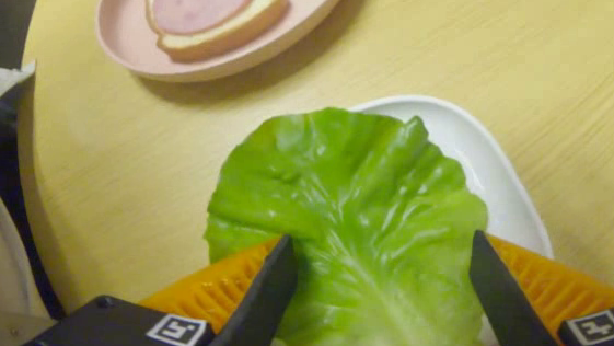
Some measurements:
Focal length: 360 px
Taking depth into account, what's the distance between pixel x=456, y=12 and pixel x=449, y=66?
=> About 0.050m apart.
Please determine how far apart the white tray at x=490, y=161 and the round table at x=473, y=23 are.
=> About 0.109m, straight-line.
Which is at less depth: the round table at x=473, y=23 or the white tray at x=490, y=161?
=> Looks like the white tray.
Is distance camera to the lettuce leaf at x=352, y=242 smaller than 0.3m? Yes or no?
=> yes
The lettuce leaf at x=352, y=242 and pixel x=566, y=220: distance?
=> Estimated: 0.112m.
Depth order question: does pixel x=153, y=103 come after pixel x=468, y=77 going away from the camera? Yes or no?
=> yes
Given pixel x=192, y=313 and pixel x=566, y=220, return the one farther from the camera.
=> It would be pixel x=566, y=220.
